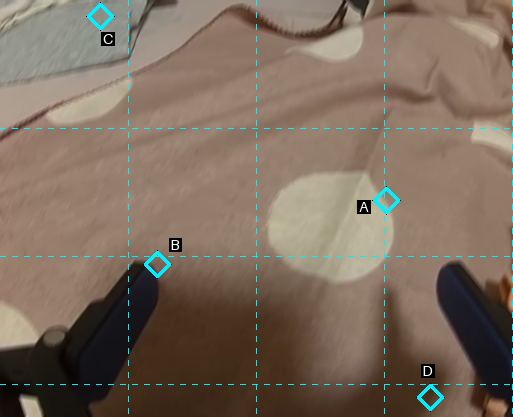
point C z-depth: 24 centimetres
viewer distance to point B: 14 centimetres
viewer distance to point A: 18 centimetres
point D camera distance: 12 centimetres
